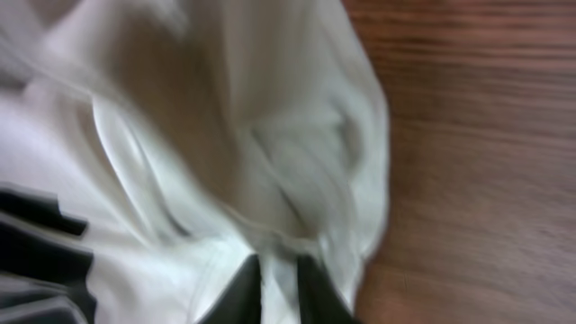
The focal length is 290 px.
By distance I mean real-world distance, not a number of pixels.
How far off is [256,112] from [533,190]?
0.100 meters

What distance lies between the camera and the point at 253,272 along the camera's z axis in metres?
0.078

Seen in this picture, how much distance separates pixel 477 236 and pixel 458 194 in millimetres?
19

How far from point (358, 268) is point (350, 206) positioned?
3.1cm

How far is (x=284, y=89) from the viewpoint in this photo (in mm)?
108

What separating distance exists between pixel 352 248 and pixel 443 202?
1.55 inches

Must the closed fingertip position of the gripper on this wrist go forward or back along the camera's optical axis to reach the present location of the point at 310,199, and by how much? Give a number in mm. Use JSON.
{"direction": "forward", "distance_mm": 22}

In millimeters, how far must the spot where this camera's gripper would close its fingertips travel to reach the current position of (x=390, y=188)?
49

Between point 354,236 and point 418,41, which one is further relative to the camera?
point 354,236

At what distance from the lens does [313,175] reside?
0.115m

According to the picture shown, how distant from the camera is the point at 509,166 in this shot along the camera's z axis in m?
0.096

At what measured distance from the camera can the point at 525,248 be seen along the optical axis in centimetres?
10.4

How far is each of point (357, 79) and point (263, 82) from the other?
0.034 meters

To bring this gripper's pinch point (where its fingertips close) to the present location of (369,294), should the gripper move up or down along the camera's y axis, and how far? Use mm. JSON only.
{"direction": "down", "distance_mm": 25}

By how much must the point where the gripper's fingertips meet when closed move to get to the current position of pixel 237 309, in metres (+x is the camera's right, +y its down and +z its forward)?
(-0.010, -0.004, -0.035)

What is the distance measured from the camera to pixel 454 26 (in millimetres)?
86

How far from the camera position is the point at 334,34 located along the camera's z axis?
0.314 ft

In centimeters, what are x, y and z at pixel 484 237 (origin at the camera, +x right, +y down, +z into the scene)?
(7.3, 2.8, 10.6)

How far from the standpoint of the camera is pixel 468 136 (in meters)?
0.096

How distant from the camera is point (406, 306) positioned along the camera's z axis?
0.418ft

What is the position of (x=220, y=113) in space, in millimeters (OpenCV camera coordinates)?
(-26, -19, 117)

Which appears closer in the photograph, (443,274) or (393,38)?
(393,38)

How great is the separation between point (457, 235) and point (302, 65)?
0.085 metres

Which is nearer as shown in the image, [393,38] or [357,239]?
[393,38]

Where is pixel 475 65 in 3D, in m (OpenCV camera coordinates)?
(0.058, -0.029, 0.088)
